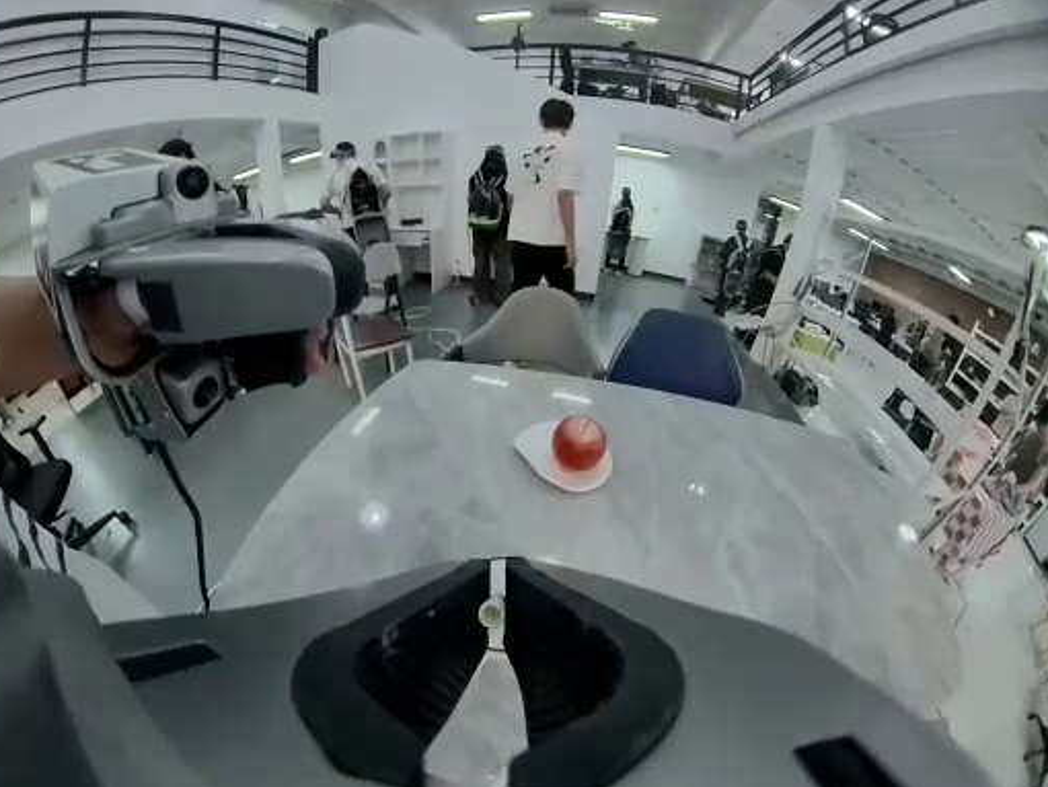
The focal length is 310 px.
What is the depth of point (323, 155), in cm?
326.7
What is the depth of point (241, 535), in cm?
113.0
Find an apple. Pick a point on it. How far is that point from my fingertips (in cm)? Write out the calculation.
Where the fingertips would meet: pixel (479, 553), depth ≈ 10.7 cm
Apple: pixel (576, 438), depth ≈ 42.4 cm
Forward = object depth - fingertip depth = 42.4 - 10.7 = 31.7 cm
Right of the fingertips ≈ 11.5 cm
Down from the fingertips ≈ -1.0 cm
Straight-line distance = sqrt(forward^2 + right^2 + down^2) = sqrt(31.7^2 + 11.5^2 + (-1.0)^2) = 33.7 cm
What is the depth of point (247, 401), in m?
1.837
